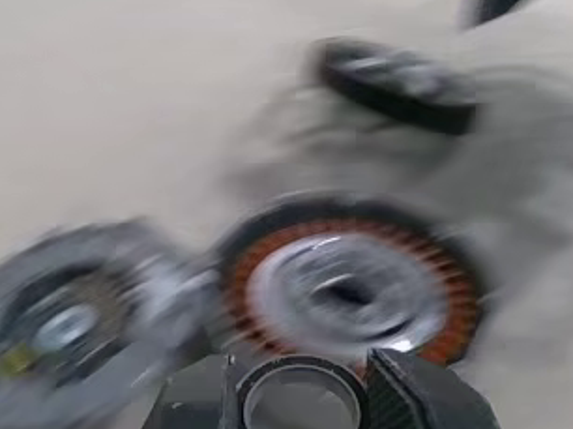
Longest side of the spoked rotor — how long?
Approx. 7.5 centimeters.
